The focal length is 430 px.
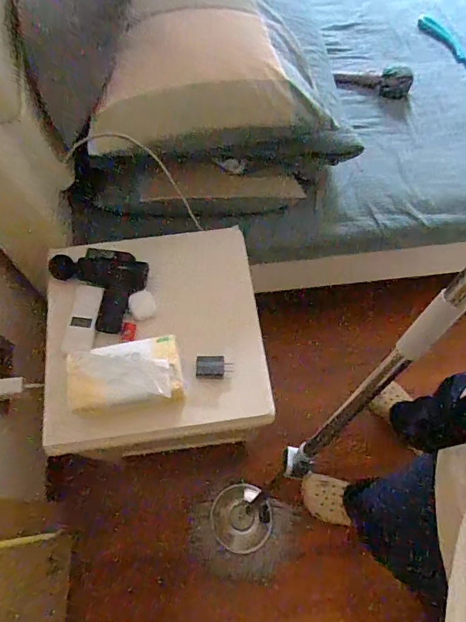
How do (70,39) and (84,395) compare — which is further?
(70,39)

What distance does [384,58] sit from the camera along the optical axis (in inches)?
45.12

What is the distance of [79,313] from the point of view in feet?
2.467

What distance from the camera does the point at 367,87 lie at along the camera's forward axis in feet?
3.602

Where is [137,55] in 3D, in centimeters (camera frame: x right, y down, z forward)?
(-16.6, -44.4, 74.2)

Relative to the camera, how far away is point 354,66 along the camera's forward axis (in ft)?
3.683

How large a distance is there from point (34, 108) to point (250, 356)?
545 mm

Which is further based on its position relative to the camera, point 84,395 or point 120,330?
point 120,330

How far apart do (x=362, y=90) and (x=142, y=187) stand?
2.233ft

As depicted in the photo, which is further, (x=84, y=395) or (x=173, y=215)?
(x=173, y=215)

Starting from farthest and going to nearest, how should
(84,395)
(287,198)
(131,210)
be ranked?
(287,198), (131,210), (84,395)

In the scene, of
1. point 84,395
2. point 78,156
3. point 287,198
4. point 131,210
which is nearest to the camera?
point 84,395

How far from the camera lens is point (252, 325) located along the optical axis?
80.3 cm

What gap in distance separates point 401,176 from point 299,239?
30.0 cm

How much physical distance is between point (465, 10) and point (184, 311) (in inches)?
47.47

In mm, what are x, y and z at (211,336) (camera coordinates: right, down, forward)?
(-40, 46, 783)

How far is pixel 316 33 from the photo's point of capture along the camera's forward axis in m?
1.078

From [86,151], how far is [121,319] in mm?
290

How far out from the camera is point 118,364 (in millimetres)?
641

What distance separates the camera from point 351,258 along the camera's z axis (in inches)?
39.38

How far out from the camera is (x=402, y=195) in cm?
99.7

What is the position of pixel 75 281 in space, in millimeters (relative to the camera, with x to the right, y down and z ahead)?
(-283, -53, 764)

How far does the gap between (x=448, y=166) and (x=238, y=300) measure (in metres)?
0.657
